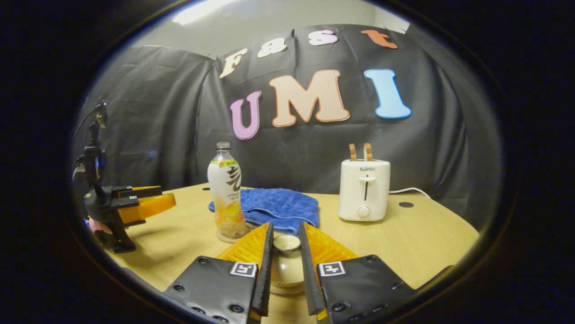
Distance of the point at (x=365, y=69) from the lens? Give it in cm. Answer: The range from the camera to the point at (x=365, y=69) is 49cm.
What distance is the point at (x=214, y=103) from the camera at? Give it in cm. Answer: Looking through the camera, the point at (x=214, y=103) is about 95cm away.
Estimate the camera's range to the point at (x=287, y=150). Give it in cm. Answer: The point at (x=287, y=150) lies at roughly 72cm from the camera.
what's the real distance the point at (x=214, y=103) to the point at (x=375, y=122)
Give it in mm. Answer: distance from the point at (x=214, y=103) to the point at (x=375, y=122) is roughly 1106mm
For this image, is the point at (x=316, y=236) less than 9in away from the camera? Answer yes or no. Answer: yes
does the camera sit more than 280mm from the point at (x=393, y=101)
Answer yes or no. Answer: yes
